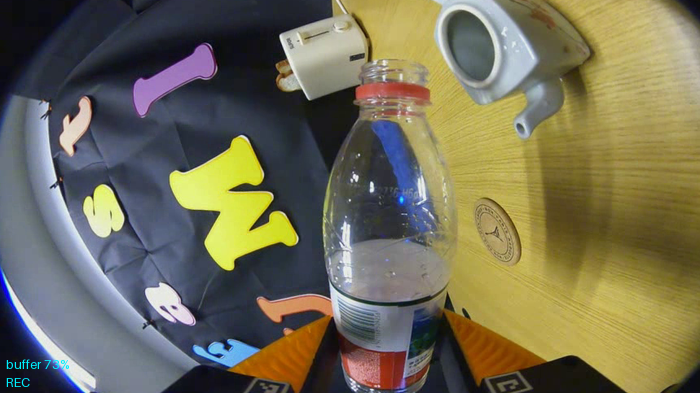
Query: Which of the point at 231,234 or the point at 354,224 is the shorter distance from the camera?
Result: The point at 354,224
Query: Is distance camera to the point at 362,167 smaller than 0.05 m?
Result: No
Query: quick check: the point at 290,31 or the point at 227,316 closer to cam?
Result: The point at 290,31
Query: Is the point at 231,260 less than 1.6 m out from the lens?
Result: Yes
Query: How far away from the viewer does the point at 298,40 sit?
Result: 0.369 m
